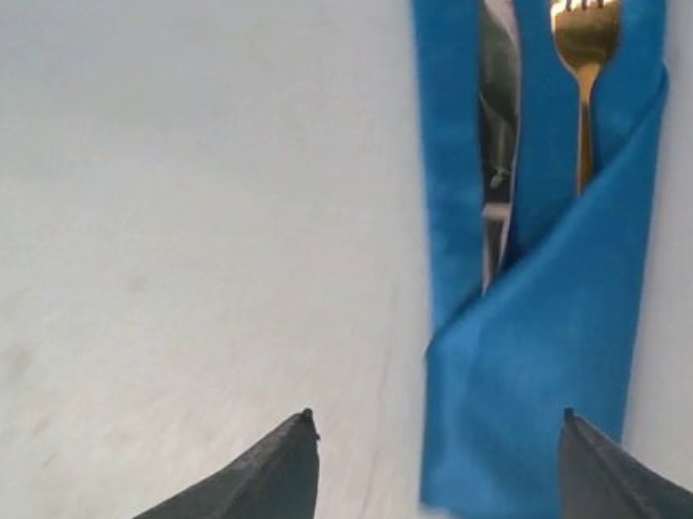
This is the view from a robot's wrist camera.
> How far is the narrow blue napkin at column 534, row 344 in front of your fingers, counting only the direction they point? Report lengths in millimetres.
Close to 89 mm.
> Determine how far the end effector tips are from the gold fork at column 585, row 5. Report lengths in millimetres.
173 mm from the fingertips.
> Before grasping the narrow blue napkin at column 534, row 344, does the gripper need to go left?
No.
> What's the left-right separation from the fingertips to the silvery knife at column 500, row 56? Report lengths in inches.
Roughly 0.9 in to the right for the silvery knife at column 500, row 56.
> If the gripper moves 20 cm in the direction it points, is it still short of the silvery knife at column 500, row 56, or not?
No.
